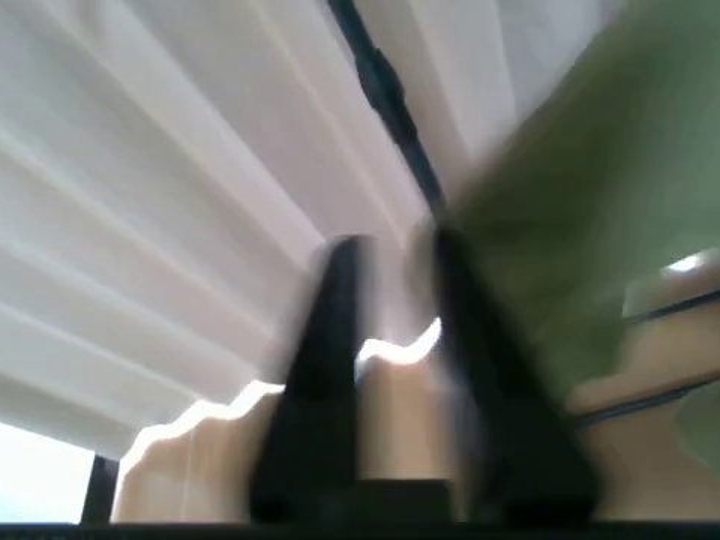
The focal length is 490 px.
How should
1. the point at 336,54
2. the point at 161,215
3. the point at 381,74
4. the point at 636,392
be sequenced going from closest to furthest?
the point at 381,74
the point at 336,54
the point at 161,215
the point at 636,392

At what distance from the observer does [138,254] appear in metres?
0.827

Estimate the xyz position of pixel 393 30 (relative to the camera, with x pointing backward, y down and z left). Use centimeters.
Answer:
(-58.2, -28.5, -4.0)

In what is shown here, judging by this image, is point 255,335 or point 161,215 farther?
point 255,335

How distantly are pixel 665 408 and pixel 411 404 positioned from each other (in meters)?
0.519

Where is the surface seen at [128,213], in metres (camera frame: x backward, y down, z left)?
(-0.751, -0.087, 0.359)

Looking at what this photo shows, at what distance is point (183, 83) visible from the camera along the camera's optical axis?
1.981ft

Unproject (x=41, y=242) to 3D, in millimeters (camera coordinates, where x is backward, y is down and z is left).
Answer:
(-774, -45, 511)

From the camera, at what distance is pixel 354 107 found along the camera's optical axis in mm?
662

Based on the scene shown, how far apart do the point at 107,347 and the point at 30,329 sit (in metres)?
0.147

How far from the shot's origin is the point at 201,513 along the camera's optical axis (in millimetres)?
1295

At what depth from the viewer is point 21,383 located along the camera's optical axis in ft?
3.639

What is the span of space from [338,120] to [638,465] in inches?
32.24

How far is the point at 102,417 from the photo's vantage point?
4.296 ft

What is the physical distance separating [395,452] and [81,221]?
0.807 meters

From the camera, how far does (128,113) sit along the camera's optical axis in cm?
62.4

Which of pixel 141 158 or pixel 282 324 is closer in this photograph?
pixel 141 158

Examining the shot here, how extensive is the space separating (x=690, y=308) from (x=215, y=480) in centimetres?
123.0

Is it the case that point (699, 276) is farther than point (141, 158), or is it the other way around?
point (699, 276)

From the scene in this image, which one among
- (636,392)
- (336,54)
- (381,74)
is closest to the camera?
(381,74)

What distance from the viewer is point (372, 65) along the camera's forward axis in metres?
0.421

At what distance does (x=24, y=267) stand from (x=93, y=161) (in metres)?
0.284

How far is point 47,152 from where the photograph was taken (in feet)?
2.130
